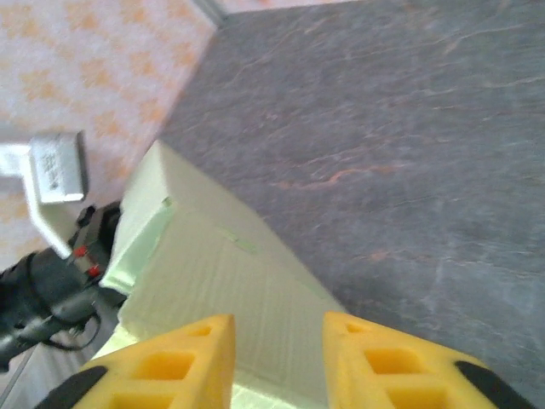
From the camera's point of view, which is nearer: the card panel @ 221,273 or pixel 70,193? the card panel @ 221,273
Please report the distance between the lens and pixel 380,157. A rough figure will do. approx. 15 inches
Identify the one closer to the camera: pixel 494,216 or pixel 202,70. pixel 494,216
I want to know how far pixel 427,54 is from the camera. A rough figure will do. approx. 16 inches
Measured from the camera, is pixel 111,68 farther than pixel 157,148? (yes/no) yes
